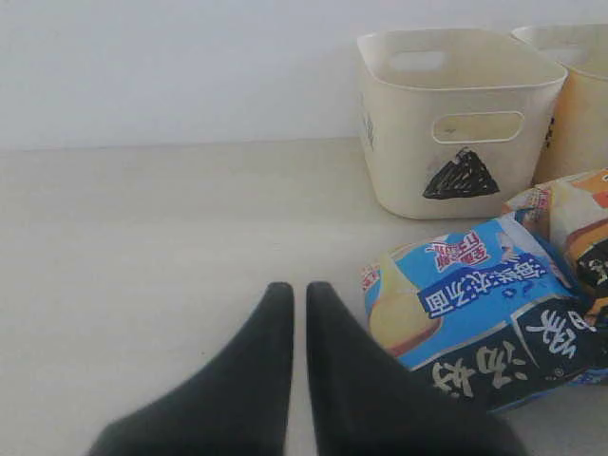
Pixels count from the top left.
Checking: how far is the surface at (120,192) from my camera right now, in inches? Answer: Around 22.2 in.
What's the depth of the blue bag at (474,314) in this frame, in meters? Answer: Looks like 0.243 m.
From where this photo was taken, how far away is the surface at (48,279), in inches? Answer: The camera is 16.8 in from the surface at (48,279).
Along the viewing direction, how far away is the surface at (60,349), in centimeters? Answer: The depth is 35.6 cm.
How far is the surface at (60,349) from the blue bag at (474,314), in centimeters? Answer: That's roughly 29.9 cm.
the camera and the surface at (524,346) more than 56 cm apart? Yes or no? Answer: No
